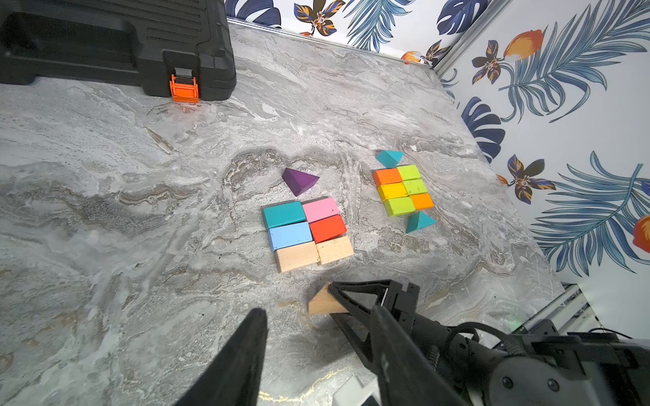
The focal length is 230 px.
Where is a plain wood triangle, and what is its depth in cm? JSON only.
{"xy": [323, 303], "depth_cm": 29.9}
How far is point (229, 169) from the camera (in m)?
0.35
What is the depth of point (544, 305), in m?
0.49
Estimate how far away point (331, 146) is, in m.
0.45
